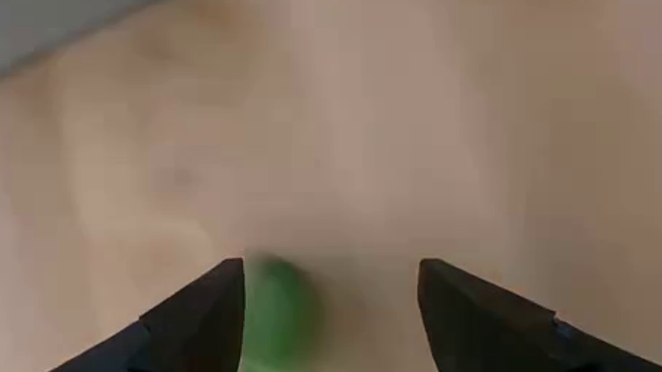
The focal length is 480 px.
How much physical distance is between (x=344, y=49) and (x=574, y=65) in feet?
0.23

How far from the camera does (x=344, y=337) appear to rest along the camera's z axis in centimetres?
14.6

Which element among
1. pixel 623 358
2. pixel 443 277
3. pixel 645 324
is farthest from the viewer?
pixel 645 324

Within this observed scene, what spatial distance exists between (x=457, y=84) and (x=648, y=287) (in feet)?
0.26

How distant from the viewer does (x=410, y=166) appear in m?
0.15

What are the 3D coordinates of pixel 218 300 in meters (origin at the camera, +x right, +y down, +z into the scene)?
(-0.019, 0.020, 0.079)

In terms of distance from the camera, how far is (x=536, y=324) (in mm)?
73

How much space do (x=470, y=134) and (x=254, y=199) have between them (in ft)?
0.23

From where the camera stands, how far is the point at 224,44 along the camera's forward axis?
164 millimetres

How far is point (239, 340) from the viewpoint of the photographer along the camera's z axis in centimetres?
9.3

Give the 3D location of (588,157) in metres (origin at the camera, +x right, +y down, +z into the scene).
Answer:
(0.075, -0.008, 0.145)

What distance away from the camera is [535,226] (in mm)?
144

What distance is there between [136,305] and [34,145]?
7.2 centimetres

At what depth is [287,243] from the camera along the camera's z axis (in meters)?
0.15

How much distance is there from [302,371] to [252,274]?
34 millimetres

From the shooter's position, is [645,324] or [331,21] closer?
[645,324]

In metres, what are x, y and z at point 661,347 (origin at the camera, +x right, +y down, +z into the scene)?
(0.091, 0.045, 0.136)

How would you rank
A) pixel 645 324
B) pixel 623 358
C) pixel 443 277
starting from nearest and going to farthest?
pixel 623 358 < pixel 443 277 < pixel 645 324

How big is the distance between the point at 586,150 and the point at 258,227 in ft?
0.34

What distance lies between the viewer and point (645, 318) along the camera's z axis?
0.452ft

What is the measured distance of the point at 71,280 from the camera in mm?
159

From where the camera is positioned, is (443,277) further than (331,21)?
No

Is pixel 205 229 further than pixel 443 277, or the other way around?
pixel 205 229
